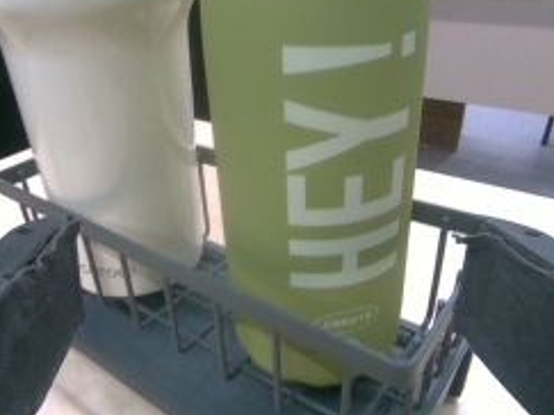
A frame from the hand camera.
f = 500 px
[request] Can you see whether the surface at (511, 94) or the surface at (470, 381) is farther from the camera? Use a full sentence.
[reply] Ranking the surface at (511, 94) and the surface at (470, 381) by depth, the farther comes out as the surface at (511, 94).
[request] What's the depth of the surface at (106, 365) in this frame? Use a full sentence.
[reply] From where the picture was taken, the surface at (106, 365) is about 26.3 cm away.
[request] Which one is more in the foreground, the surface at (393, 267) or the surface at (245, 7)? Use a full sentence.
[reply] Measured from the camera, the closer of the surface at (393, 267) and the surface at (245, 7) is the surface at (245, 7).
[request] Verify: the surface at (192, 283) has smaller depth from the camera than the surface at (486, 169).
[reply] yes
